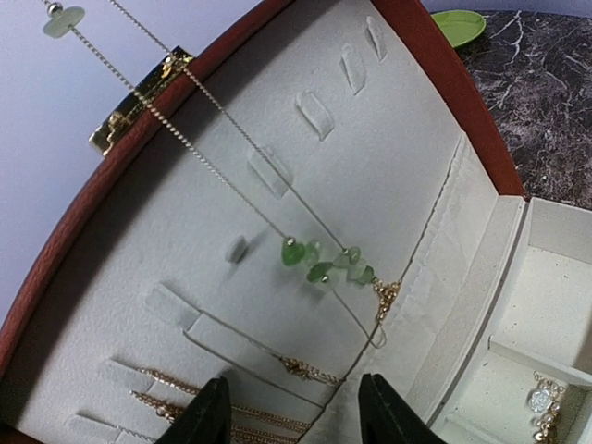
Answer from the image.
The straight-line distance between the spot at pixel (316, 337) and the red-brown hinged jewellery box at (425, 65) is 5.3 in.
The straight-line distance between the spot at pixel (445, 307) and the spot at pixel (372, 129) is 3.9 in.
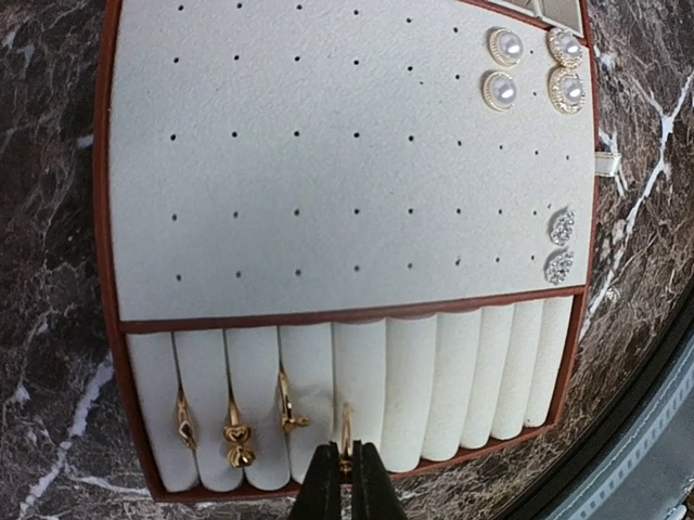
The straight-line distance between the spot at pixel (292, 229) and the spot at pixel (85, 270) is 2.7 in.
The straight-line distance between the spot at pixel (517, 390) and the spot at pixel (135, 151) is 5.5 in.
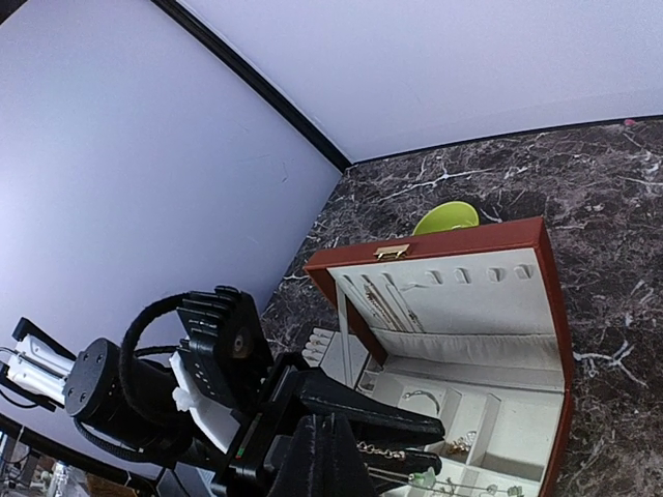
The straight-line distance between the spot at pixel (601, 91) and the upright lid at (466, 311) is 17.5 in.
The straight-line distance between the spot at pixel (90, 205) and the spot at pixel (178, 456) is 24.8 in.
